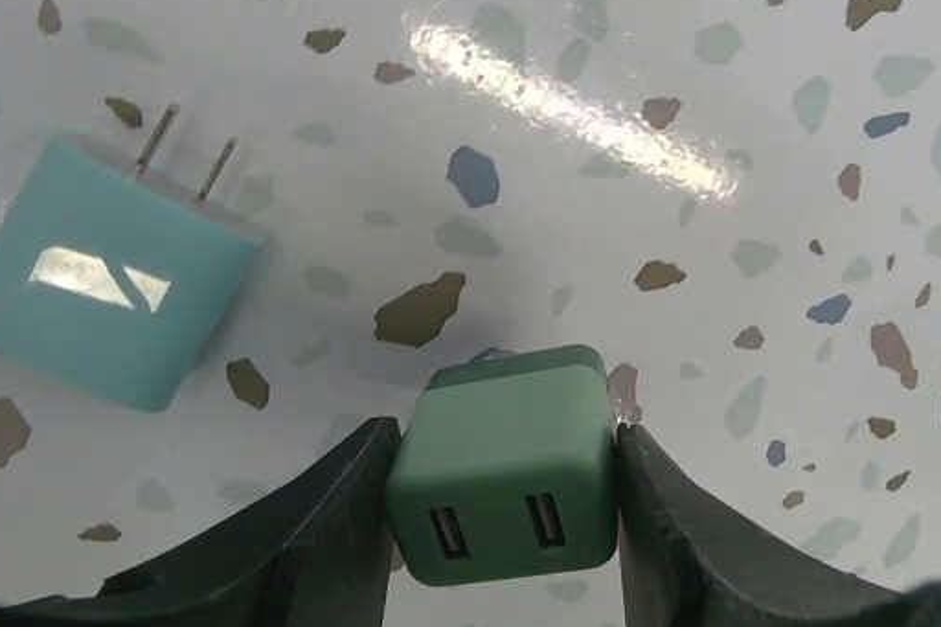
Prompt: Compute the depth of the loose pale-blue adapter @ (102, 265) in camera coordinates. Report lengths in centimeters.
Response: 13.7 centimeters

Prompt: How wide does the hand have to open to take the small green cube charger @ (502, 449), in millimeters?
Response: 40 millimeters

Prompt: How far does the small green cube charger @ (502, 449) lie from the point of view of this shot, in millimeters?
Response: 124 millimeters

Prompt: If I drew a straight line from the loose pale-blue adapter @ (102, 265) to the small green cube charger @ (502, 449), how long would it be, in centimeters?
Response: 8.5 centimeters

